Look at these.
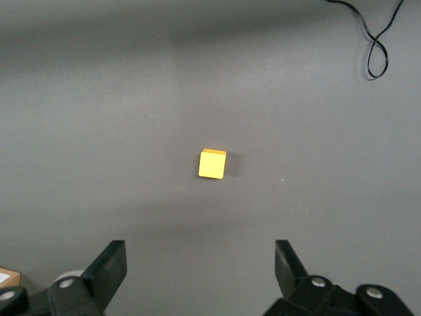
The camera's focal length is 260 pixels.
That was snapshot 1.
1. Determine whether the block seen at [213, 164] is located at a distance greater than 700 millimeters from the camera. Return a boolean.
false
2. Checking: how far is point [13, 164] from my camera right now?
about 608 millimeters
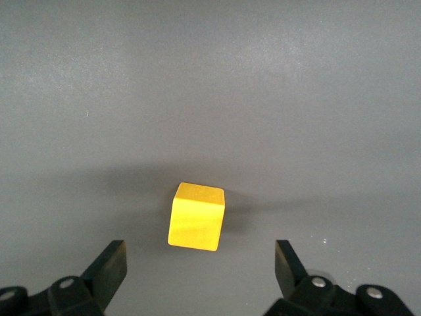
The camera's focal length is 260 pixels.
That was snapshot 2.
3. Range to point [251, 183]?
about 290 millimeters
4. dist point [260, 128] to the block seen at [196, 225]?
about 123 millimeters
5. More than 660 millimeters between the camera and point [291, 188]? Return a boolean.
false
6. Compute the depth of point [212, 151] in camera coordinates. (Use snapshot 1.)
about 549 millimeters
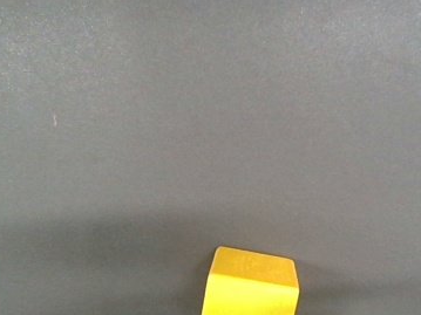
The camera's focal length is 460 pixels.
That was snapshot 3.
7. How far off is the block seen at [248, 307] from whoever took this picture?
about 234 millimeters
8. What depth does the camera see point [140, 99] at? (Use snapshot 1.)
about 561 millimeters
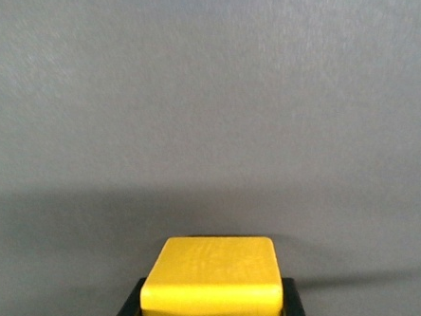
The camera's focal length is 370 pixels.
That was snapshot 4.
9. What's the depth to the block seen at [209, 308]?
about 123 millimeters
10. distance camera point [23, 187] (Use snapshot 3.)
about 295 millimeters
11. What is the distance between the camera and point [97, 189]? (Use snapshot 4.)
about 182 millimeters
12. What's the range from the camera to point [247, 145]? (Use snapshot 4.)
about 177 millimeters
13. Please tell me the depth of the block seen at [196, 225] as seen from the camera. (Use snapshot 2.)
about 243 millimeters
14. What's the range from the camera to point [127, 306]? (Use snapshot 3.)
about 297 millimeters
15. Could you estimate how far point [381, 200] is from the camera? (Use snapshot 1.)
about 555 millimeters
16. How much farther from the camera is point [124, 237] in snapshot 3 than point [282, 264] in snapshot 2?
162 millimeters
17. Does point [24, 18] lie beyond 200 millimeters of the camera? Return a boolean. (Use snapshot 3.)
true
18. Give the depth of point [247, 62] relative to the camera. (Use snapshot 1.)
about 531 millimeters
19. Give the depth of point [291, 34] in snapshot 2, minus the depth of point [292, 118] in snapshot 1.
-283 millimeters
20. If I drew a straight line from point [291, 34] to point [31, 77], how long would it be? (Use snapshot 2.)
about 275 millimeters
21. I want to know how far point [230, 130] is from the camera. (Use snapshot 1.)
about 556 millimeters
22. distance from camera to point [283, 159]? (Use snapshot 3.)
about 278 millimeters
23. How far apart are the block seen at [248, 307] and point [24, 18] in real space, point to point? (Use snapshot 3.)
about 211 millimeters
